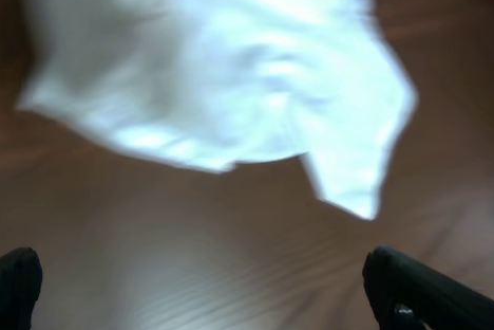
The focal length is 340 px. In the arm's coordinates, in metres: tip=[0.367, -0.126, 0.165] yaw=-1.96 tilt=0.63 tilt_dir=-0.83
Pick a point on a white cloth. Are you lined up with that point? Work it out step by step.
White cloth: pixel (216, 67)
Going straight down, the gripper lands at: (133, 210)
Error right in the image ≈ 0.065 m
Error up in the image ≈ 0.118 m
Image right, in the arm's axes = (cos(yaw), sin(yaw)) = (cos(-1.96), sin(-1.96)) = (-0.379, -0.925)
Image up, in the arm's axes = (-sin(yaw), cos(yaw)) = (0.925, -0.379)
Move = error right · image right + error up · image up = 0.065 · (-0.379, -0.925) + 0.118 · (0.925, -0.379) = (0.085, -0.105) m
Goal = tip + move = (0.367, -0.126) + (0.085, -0.105) = (0.452, -0.231) m
Length of the move = √(0.085² + (-0.105)²) = 0.135 m
Lined up (within 0.02 m)? 0.135 ≥ 0.02, so no
